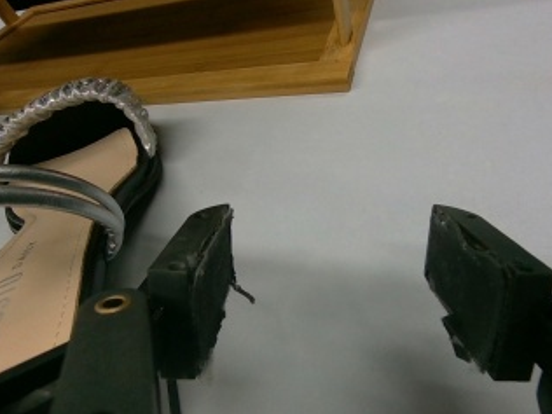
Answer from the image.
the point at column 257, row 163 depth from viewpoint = 7.8in.
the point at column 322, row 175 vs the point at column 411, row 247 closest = The point at column 411, row 247.
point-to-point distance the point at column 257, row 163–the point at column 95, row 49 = 10.0in.
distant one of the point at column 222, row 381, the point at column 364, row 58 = The point at column 364, row 58.
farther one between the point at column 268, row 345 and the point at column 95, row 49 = The point at column 95, row 49.
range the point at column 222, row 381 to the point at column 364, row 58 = 7.8in.
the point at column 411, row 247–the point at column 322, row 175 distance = 2.2in.
